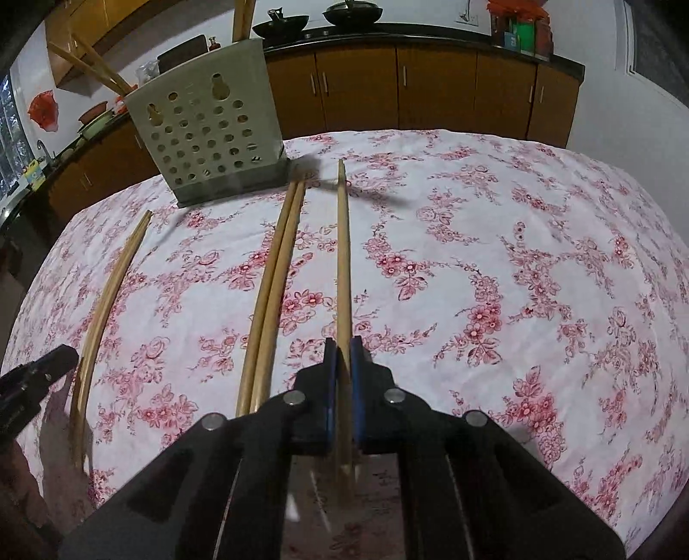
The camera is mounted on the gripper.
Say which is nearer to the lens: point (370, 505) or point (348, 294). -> point (370, 505)
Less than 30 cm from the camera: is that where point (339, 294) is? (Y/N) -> Y.
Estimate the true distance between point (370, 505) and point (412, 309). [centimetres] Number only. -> 10.5
